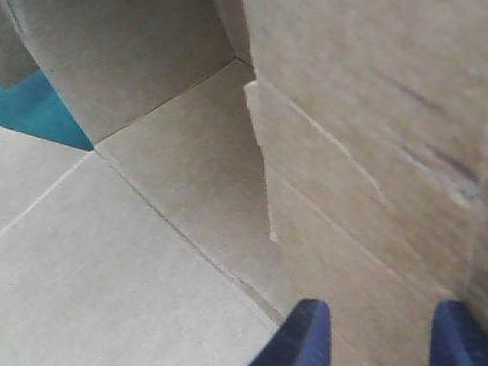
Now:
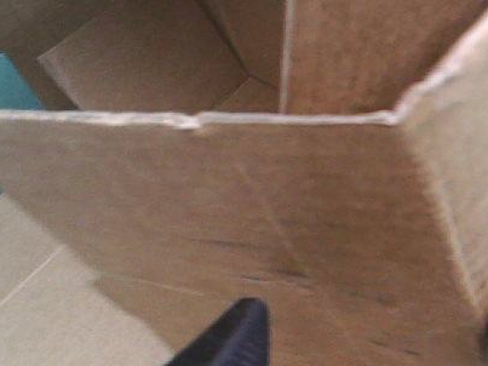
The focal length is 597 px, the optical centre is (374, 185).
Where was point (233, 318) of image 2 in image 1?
on the gripper
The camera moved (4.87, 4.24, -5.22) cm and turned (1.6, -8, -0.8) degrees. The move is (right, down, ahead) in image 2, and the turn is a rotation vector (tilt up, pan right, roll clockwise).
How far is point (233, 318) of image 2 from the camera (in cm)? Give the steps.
In image 1: it moves with the camera, so can't triangulate
Depth: about 10.7 cm
